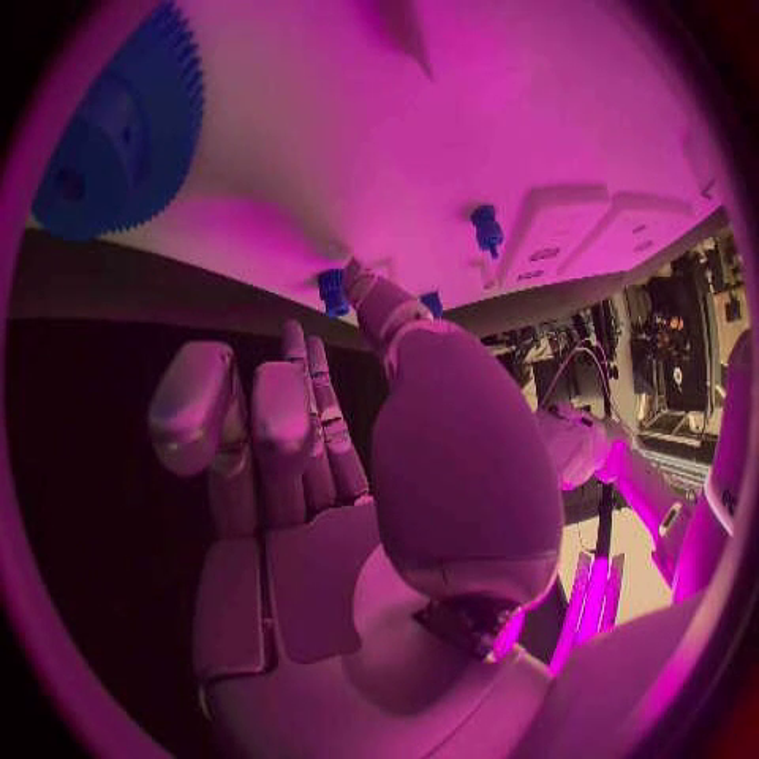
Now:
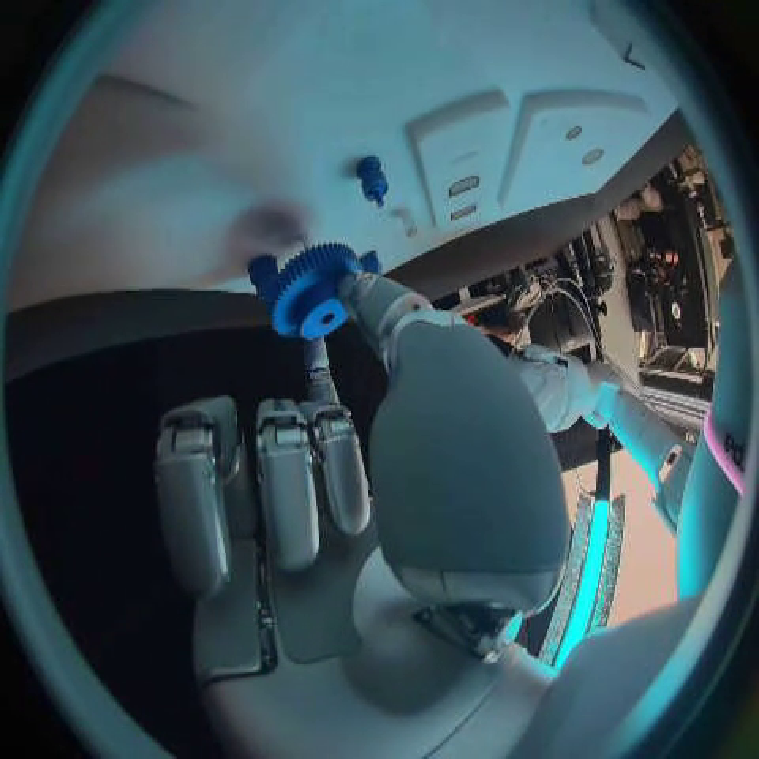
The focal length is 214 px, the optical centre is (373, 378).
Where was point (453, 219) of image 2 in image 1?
[520, 278]
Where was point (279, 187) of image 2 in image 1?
[401, 203]
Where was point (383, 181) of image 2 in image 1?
[500, 234]
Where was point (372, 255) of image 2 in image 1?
[435, 295]
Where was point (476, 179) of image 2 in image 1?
[556, 251]
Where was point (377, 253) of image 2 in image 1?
[439, 294]
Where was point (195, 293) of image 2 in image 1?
[251, 290]
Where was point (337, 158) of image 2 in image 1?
[466, 199]
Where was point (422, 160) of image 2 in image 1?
[531, 227]
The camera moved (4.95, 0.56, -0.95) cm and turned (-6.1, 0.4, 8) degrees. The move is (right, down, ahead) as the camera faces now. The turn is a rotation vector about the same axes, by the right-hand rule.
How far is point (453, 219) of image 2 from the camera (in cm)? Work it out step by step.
Match in image 1: (520, 278)
Lens distortion: too large to triangulate
Depth ~ 15.8 cm
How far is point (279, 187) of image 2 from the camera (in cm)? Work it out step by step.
Match in image 1: (401, 203)
Lens distortion: too large to triangulate
Depth ~ 8.4 cm
